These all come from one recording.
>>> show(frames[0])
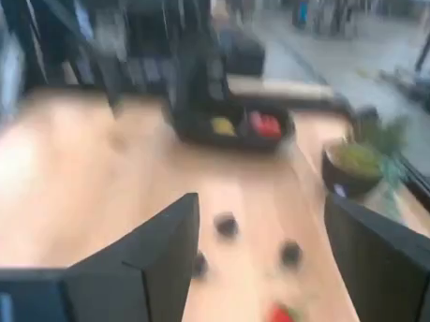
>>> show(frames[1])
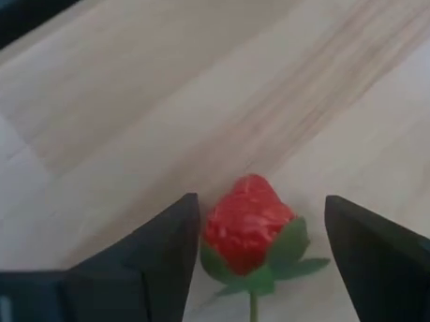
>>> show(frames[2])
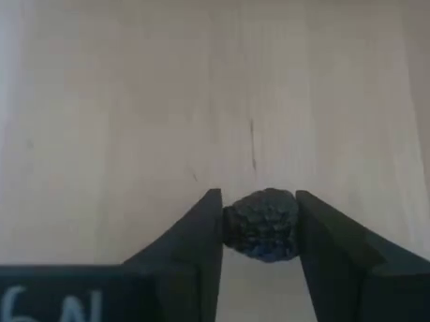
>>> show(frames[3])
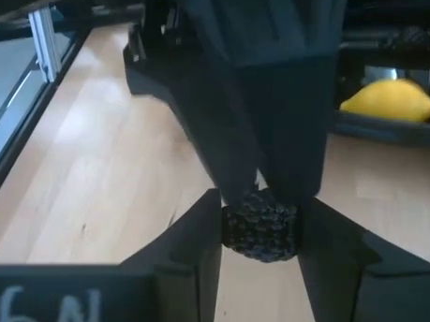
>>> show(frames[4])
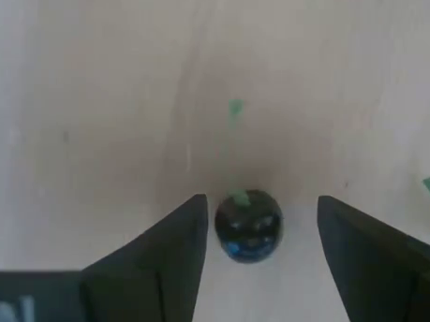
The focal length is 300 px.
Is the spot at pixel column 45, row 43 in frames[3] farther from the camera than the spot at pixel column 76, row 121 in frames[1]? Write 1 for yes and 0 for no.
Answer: 1
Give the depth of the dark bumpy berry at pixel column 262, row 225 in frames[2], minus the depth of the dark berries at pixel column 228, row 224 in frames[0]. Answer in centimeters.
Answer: -29.8 cm
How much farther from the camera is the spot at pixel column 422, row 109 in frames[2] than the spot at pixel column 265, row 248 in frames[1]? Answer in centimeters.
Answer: 4.5 cm
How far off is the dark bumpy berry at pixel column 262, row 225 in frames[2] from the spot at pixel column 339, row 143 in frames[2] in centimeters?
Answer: 6.6 cm
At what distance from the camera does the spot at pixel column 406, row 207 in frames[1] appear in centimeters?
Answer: 12.2 cm
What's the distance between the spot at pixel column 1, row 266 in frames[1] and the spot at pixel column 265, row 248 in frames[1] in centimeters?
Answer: 8.2 cm
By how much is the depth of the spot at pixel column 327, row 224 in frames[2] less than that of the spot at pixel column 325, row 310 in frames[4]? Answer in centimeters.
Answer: 5.2 cm
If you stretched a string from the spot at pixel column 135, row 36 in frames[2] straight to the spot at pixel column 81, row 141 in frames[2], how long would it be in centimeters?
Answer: 6.0 cm
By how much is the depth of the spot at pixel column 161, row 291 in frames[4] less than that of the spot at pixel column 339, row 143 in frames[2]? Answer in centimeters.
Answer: 6.5 cm
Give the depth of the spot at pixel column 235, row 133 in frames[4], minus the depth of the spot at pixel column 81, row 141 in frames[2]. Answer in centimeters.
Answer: -2.9 cm
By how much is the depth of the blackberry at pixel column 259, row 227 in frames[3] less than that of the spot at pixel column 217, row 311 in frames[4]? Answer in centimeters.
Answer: 3.3 cm
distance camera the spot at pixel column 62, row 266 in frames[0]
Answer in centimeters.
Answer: 30.7 cm
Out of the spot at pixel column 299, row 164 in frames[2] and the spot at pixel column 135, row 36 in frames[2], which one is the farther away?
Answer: the spot at pixel column 135, row 36 in frames[2]
